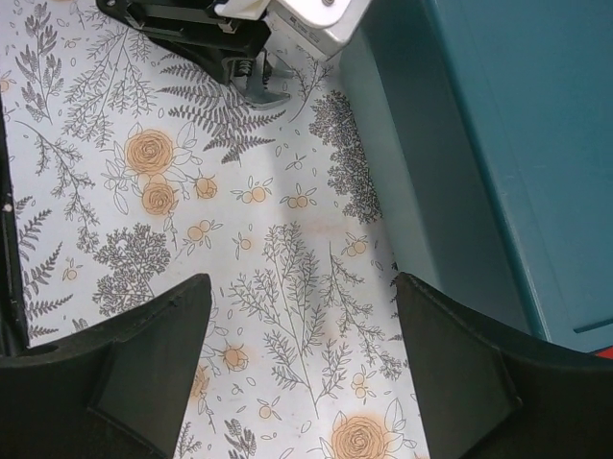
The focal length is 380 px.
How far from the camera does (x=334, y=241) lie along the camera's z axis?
31.3 centimetres

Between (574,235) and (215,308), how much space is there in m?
0.24

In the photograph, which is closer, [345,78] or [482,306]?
[482,306]

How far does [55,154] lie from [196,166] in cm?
11.7

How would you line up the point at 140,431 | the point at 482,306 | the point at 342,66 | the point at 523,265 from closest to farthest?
1. the point at 140,431
2. the point at 523,265
3. the point at 482,306
4. the point at 342,66

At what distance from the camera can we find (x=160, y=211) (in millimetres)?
309

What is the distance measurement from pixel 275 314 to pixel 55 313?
0.17 metres

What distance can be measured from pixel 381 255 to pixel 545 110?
0.17 meters

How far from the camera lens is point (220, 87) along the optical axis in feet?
1.08

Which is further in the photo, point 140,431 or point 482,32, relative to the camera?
point 482,32

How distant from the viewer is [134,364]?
84 mm

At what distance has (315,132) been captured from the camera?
0.33 meters

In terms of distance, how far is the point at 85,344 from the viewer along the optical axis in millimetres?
78

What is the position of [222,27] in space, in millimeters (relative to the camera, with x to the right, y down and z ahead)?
(-46, -112, 208)

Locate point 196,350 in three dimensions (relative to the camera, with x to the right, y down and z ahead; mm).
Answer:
(-38, 42, 130)

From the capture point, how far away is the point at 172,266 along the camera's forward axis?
0.992 feet

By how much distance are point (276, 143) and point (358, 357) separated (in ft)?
0.62

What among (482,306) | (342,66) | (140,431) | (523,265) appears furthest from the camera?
(342,66)

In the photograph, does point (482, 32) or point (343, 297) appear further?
point (343, 297)

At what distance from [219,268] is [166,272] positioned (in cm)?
4.2

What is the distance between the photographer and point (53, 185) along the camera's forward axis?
0.31 metres

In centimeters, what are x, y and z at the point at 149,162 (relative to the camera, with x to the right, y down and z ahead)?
(-13.1, -5.6, 31.5)

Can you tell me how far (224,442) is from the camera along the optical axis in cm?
28.4
